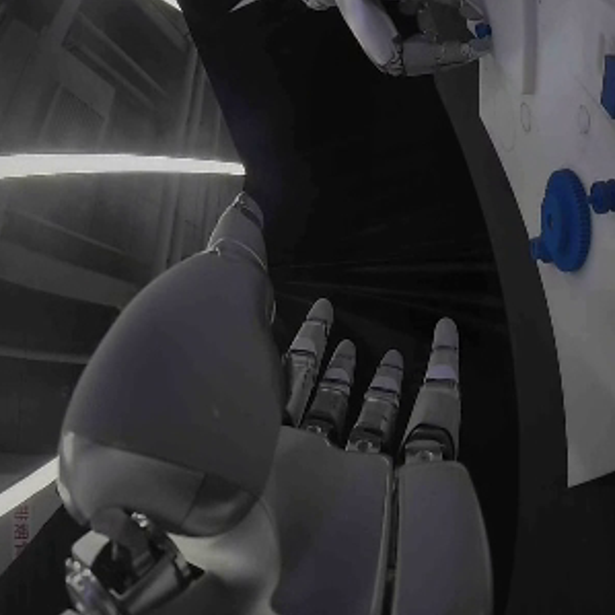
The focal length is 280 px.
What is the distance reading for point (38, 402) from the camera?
1.597 meters

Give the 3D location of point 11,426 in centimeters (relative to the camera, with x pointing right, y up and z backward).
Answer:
(-231.8, -91.5, -137.5)

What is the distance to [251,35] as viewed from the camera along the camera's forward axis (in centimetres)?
102.8

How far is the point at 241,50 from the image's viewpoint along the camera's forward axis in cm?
110.2

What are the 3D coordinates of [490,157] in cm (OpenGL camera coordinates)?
(23.5, 13.7, -29.6)

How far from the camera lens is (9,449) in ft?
4.439

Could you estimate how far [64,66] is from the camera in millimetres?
1304

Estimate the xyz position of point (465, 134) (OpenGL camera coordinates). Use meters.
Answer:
(0.259, 0.202, -0.376)

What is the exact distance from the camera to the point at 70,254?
62.42 inches

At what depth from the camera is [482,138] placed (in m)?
0.310

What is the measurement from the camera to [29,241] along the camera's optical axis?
1.275 metres

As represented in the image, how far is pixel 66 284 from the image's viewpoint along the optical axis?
141.6cm
